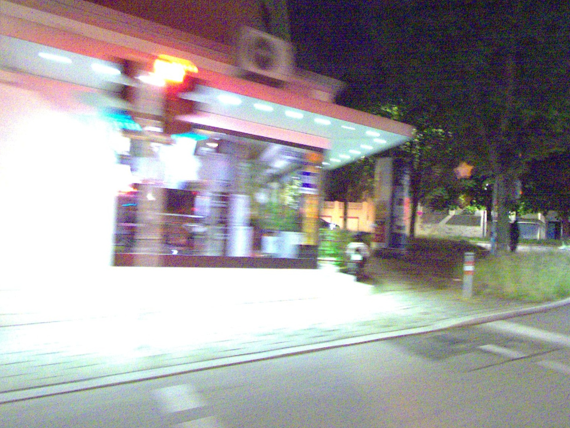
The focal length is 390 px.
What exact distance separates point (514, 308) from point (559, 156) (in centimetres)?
3195

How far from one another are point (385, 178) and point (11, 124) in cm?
1350

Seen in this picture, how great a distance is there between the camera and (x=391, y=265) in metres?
12.1

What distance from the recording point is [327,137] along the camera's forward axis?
7.81m

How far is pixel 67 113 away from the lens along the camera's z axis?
213 inches

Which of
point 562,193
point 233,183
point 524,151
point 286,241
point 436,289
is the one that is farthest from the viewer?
point 562,193

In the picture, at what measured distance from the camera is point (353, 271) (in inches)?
382

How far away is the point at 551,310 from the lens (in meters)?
7.10

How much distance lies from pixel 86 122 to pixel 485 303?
7.05 meters

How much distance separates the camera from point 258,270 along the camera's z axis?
22.5 ft

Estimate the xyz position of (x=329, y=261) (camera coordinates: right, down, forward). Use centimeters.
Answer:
(117, 120, 1031)

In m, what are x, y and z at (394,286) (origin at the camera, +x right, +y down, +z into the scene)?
(2.39, 1.51, 8.60)

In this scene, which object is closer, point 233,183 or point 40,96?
point 40,96

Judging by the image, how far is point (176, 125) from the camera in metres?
4.56

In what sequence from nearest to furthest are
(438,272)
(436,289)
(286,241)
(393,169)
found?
(286,241), (436,289), (438,272), (393,169)

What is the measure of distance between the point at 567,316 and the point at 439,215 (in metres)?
39.8

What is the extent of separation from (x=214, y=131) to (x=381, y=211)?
10.5 metres

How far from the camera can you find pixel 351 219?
151 feet

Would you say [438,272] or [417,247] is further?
[417,247]

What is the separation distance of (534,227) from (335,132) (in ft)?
146

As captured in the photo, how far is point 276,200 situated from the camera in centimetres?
1152

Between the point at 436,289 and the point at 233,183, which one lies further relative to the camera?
the point at 436,289

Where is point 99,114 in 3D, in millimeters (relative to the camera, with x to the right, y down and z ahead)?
(-2616, -1349, 5566)
